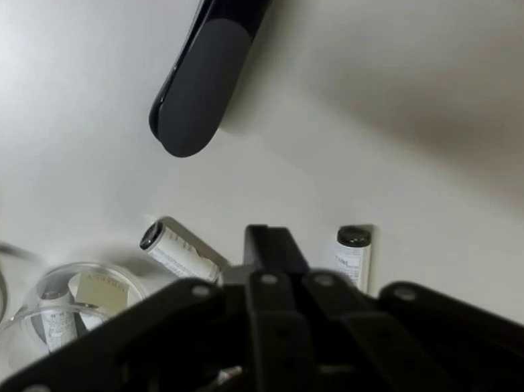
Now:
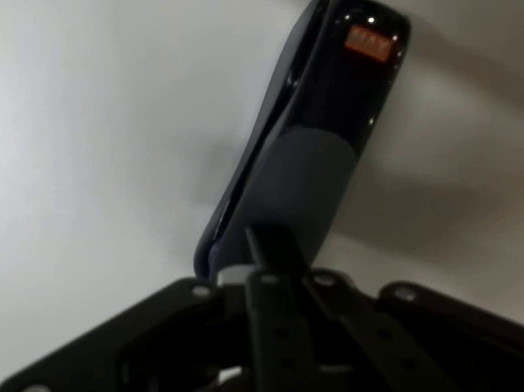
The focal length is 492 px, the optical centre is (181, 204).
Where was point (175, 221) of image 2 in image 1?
[136, 89]
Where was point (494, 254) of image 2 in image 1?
[358, 123]
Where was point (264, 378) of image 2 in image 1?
on the gripper
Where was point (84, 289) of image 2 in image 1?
[75, 134]
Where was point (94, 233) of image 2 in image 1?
[81, 95]
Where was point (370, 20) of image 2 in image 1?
out of view
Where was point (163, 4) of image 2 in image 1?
out of view
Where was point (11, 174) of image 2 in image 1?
[26, 50]
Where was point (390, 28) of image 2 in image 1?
out of view
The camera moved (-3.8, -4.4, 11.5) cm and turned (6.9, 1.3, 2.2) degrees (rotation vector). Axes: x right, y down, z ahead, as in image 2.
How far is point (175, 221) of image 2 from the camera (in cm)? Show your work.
In image 1: (136, 89)
Lens distortion: small
Without the rotation = (136, 89) rotated by (-6.9, -1.3, -2.2) degrees = (123, 152)
Parallax in y = 152 - 221 = -69 px
Pixels from centre = 152 - 204 = -52 px
Depth = (focal length * move down - pixels from centre * move ahead) / parallax = (492 * (-4.4) - (-52) * 11.5) / (-69) = (-2164.8 - (-598)) / (-69) = -1566.8 / (-69) = 22.7 cm
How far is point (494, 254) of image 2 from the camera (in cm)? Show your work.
In image 1: (358, 123)
Lens distortion: small
Without the rotation = (358, 123) rotated by (-6.9, -1.3, -2.2) degrees = (341, 177)
Parallax in x = 341 - 494 = -153 px
Pixels from centre = 341 - 181 = 160 px
Depth = (focal length * move right - pixels from centre * move ahead) / parallax = (492 * (-3.8) - 160 * 11.5) / (-153) = (-1869.6 - 1840) / (-153) = -3709.6 / (-153) = 24.2 cm
